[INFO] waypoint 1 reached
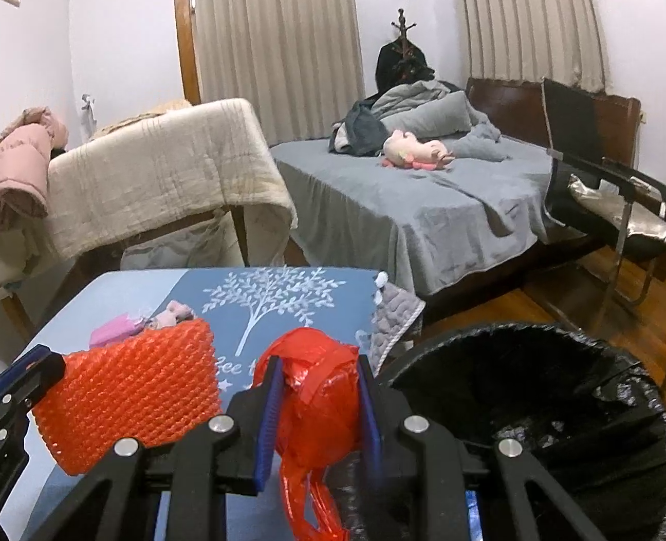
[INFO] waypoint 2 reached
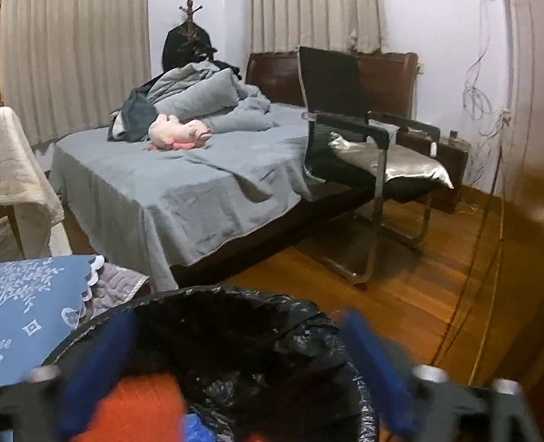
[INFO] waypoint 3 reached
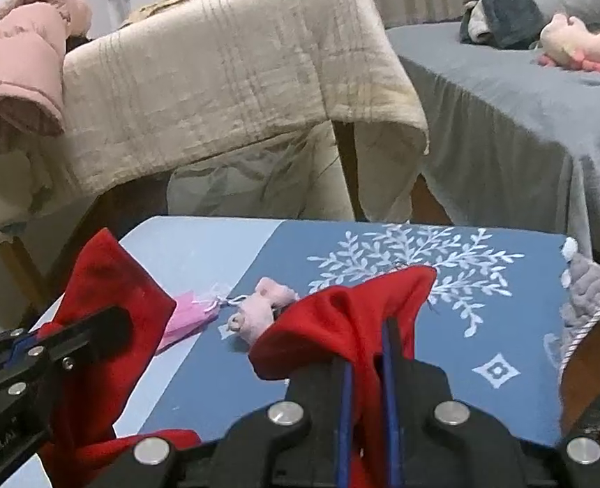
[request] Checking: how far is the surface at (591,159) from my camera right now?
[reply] Roughly 63.4 cm.
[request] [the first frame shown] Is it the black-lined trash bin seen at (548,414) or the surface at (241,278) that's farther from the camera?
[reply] I think the surface at (241,278).
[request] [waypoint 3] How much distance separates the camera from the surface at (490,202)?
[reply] It's about 105.2 cm away.
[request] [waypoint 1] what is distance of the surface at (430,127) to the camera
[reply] That's 146.4 cm.
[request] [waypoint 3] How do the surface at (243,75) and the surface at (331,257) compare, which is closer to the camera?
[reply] I'd say the surface at (331,257).
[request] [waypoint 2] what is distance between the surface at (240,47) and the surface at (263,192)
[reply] Close to 254.0 cm.
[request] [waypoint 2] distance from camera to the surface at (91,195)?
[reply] It's 124.2 cm away.
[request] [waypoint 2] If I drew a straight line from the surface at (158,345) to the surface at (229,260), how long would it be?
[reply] The distance is about 82.4 cm.
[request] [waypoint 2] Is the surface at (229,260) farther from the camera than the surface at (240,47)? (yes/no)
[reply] no
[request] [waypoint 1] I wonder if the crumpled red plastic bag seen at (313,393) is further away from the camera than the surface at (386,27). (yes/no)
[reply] no
